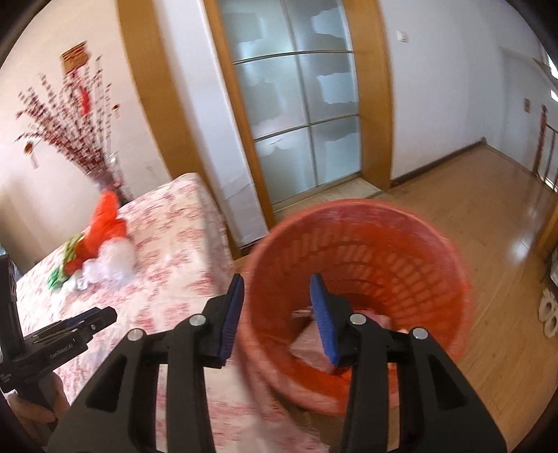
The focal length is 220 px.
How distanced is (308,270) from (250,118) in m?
1.099

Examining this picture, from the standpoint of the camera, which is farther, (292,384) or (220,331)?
(292,384)

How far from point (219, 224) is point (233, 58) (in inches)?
40.93

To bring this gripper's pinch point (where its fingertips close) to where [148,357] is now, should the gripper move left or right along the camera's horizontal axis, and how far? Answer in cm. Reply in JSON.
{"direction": "left", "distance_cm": 4.7}

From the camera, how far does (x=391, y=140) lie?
4.148 ft

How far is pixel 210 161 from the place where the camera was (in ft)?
3.063

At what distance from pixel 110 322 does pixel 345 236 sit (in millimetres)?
350

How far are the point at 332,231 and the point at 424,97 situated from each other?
171.6 cm

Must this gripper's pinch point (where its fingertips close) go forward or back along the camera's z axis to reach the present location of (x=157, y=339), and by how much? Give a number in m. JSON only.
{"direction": "back", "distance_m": 0.067}

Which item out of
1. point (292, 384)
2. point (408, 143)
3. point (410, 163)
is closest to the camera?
point (292, 384)

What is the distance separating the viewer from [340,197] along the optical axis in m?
1.579

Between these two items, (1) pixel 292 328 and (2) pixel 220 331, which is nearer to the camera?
(2) pixel 220 331

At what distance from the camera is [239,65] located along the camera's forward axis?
3.081ft

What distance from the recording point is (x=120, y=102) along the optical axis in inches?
23.04

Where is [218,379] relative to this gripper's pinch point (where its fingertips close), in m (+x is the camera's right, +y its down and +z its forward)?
(-0.054, 0.099, 0.021)

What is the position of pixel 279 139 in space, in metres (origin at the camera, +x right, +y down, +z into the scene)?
(0.011, -0.570, 1.308)

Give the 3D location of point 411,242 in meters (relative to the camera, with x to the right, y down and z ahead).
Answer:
(0.199, 0.022, 0.273)

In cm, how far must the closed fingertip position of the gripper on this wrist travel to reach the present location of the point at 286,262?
19.0

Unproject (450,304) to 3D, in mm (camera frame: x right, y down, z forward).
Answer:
(206, 91, 181)

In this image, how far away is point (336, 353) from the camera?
0.200ft

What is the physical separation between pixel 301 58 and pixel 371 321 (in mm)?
1450

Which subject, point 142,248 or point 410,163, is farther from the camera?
point 410,163

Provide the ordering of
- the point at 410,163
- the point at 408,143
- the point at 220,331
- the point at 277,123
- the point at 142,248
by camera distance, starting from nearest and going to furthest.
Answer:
the point at 220,331
the point at 142,248
the point at 277,123
the point at 408,143
the point at 410,163

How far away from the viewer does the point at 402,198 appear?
1.429 m

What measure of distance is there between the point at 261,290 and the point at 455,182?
211.5cm

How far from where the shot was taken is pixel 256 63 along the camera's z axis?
0.964 m

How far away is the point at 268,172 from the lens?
55.88 inches
